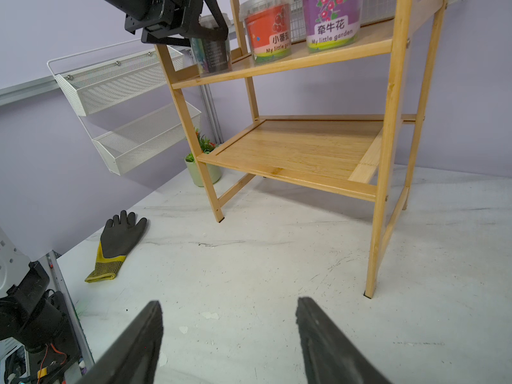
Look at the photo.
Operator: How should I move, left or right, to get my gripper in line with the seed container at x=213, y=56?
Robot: Left.
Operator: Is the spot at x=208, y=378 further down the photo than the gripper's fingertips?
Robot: Yes.
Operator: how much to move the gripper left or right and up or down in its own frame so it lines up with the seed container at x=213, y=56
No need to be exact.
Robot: Left: 0.02m / up: 0.11m.
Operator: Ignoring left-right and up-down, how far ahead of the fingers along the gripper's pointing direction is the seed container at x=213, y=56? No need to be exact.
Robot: ~0.30m.
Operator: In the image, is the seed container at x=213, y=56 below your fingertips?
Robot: No.
